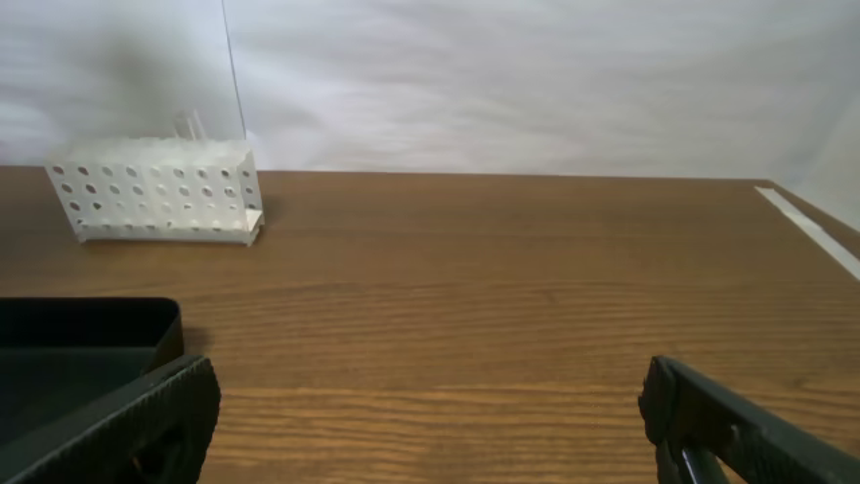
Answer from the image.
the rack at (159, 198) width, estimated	103mm
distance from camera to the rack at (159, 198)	432mm
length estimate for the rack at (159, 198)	193mm
